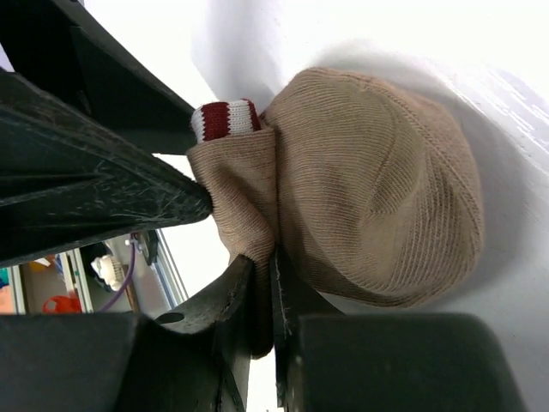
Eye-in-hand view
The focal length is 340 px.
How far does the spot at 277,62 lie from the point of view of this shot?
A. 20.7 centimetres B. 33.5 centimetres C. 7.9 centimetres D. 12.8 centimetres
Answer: D
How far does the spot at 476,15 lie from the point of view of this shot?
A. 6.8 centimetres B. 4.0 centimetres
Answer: A
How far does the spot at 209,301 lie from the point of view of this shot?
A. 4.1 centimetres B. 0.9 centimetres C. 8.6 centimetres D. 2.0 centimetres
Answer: C
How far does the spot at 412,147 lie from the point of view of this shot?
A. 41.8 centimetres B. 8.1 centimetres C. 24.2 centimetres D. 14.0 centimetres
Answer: B
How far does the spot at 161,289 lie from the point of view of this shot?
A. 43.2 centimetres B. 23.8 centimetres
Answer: A
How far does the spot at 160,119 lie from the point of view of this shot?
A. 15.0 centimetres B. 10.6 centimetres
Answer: A
